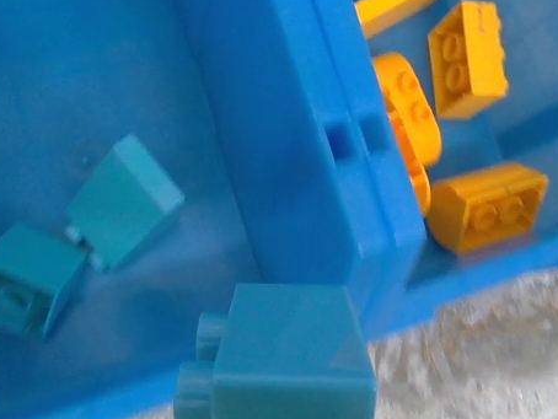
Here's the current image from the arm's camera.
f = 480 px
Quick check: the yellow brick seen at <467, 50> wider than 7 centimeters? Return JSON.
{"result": false}

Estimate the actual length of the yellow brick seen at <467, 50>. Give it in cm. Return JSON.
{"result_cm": 5.5}

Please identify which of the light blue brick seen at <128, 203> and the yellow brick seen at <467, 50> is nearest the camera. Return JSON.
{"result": "light blue brick"}

